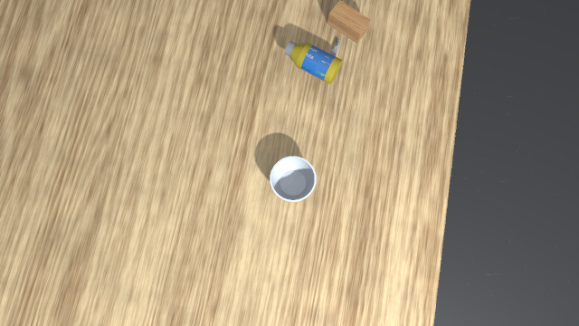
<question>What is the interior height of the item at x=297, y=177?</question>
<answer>4cm</answer>
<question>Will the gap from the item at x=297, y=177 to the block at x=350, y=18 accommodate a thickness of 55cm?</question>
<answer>nope</answer>
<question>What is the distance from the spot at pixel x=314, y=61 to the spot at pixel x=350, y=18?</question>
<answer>13cm</answer>
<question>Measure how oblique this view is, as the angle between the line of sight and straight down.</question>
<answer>13°</answer>
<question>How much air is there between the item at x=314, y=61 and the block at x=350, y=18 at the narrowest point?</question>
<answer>7cm</answer>
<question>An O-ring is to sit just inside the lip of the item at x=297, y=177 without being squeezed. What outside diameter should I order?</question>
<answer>8cm</answer>
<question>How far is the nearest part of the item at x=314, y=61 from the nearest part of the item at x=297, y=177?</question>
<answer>17cm</answer>
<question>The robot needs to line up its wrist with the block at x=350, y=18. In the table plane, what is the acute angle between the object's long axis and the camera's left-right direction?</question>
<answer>36°</answer>
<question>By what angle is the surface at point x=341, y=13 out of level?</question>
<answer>0°</answer>
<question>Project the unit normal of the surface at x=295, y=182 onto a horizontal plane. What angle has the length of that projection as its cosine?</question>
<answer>90°</answer>
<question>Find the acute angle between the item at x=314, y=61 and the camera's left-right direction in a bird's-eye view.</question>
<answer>29°</answer>
